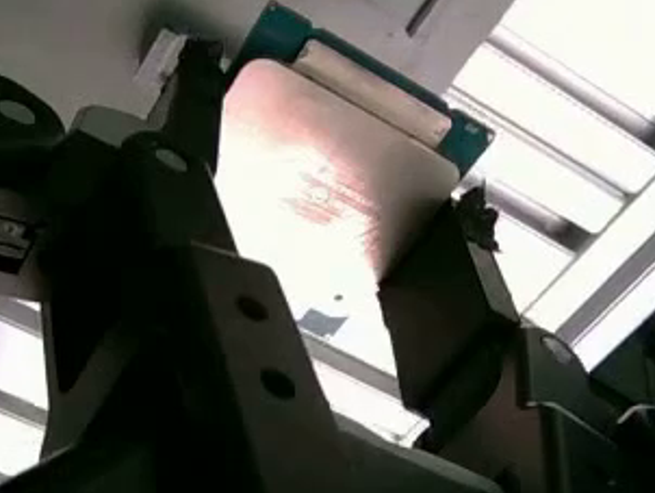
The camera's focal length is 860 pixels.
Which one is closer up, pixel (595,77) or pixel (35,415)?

Pixel (595,77), by the look of it.

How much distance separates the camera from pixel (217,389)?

75 mm.

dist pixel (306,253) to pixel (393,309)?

Estimated: 18 mm.

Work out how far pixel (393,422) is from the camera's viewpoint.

Maybe 317 mm.

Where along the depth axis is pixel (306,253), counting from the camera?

153 mm or so.

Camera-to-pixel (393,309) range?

About 154 mm from the camera.

